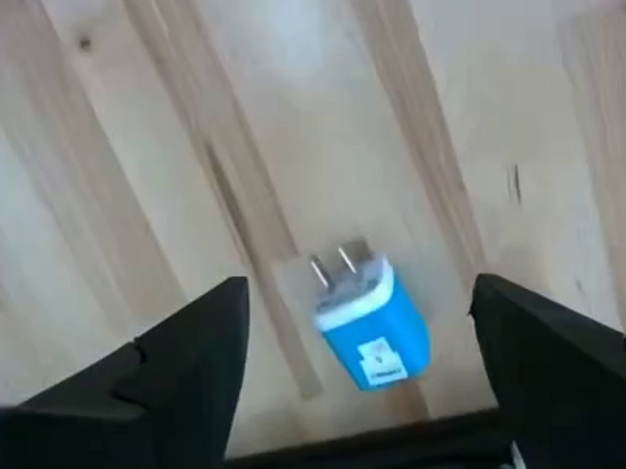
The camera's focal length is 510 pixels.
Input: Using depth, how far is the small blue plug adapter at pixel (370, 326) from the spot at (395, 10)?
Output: Approximately 11.4 cm.
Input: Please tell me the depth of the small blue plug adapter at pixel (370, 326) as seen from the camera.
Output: Roughly 18.6 cm.
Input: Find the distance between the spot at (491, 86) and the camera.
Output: Estimated at 18.0 cm.
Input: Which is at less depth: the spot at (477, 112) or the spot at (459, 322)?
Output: It's the spot at (477, 112).
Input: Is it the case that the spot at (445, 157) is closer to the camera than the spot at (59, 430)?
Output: Nope
